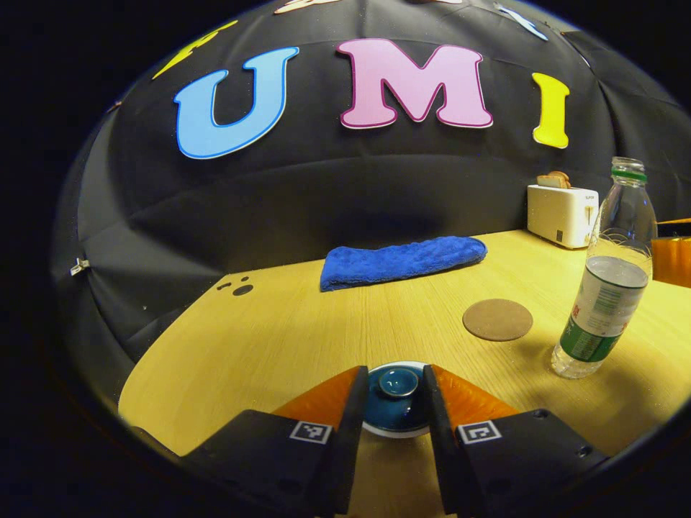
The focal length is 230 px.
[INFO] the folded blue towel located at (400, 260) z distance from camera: 48 centimetres
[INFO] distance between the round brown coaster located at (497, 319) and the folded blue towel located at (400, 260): 27 centimetres
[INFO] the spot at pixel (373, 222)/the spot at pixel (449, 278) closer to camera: the spot at pixel (449, 278)
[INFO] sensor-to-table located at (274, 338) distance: 32 centimetres
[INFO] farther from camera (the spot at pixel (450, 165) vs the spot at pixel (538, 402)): the spot at pixel (450, 165)
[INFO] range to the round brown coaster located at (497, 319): 24 centimetres
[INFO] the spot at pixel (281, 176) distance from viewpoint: 48 centimetres
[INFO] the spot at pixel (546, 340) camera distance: 17 centimetres
